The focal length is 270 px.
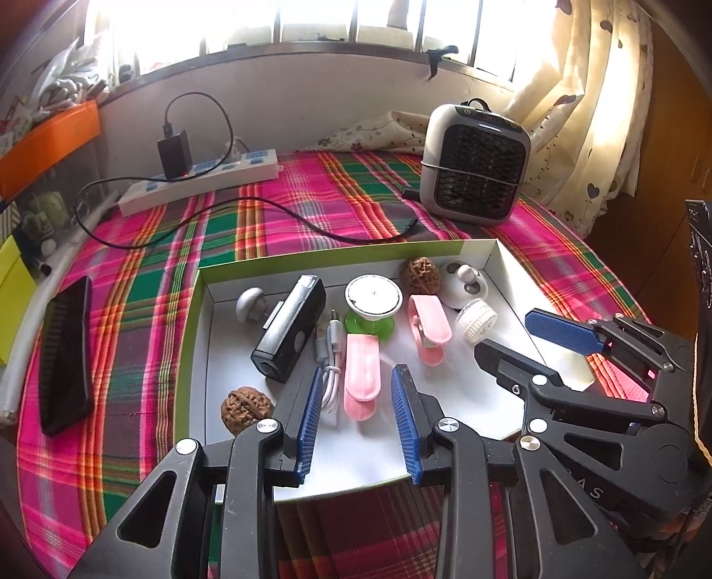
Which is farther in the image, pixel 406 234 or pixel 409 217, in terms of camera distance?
pixel 409 217

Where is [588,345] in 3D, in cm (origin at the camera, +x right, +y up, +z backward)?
(13.6, -2.5, -11.6)

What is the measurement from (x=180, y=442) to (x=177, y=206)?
343 mm

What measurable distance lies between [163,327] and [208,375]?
0.213 ft

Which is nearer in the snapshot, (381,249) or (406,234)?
(381,249)

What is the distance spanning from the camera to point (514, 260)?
0.194 meters

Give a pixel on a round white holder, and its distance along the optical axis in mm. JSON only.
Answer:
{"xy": [465, 285], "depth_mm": 192}

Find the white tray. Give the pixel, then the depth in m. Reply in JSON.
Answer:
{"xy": [511, 267], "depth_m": 0.198}

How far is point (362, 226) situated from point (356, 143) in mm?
258

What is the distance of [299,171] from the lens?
36.8 cm

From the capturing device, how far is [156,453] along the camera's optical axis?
0.367 ft

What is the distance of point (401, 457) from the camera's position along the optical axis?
12.8cm

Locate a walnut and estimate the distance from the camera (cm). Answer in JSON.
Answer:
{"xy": [244, 408], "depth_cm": 11.8}

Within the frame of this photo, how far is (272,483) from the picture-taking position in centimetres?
6.5

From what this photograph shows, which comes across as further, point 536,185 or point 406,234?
point 536,185

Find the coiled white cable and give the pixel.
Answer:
(329, 379)

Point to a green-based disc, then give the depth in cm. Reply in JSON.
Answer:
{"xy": [372, 303], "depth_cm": 15.7}

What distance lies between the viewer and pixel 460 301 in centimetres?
19.1

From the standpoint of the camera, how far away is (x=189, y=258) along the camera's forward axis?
0.731 feet

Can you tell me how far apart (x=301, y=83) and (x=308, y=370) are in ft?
1.653

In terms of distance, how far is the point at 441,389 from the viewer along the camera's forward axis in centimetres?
15.7

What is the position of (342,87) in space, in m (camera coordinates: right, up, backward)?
(-0.024, 0.401, -0.395)
